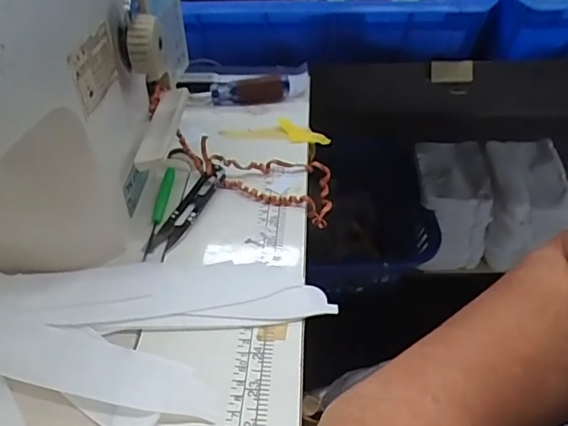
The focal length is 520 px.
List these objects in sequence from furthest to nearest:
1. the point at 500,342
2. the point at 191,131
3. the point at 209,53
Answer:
1. the point at 209,53
2. the point at 191,131
3. the point at 500,342

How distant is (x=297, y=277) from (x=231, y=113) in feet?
0.82

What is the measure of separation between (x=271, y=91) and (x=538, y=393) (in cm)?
40.2

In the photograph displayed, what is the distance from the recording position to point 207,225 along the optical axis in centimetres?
41.3

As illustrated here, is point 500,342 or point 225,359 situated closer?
point 500,342

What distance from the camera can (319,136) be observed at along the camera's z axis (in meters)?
0.52

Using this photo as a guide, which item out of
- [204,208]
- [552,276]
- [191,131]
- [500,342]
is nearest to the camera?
[500,342]

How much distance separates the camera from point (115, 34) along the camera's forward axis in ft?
1.18

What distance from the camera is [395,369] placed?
27.6cm

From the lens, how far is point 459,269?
1034 millimetres

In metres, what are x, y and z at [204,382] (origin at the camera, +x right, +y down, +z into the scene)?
(-0.048, 0.103, 0.313)

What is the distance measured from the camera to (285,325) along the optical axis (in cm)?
34.3

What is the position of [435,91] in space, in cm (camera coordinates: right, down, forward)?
(20.4, -16.4, 69.7)

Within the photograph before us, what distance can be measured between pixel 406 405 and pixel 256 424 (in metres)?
0.09

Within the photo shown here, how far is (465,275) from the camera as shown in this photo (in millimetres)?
1010

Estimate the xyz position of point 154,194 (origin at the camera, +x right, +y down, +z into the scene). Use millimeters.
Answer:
(-112, -16, 445)

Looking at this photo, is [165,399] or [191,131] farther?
[191,131]

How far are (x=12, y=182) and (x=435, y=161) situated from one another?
2.872ft

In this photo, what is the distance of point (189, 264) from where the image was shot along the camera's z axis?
382mm

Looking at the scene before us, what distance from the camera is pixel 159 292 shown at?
0.36 m

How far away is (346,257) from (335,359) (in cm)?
21.2

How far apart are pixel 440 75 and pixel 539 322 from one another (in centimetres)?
42.8

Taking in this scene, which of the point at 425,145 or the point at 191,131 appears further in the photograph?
the point at 425,145
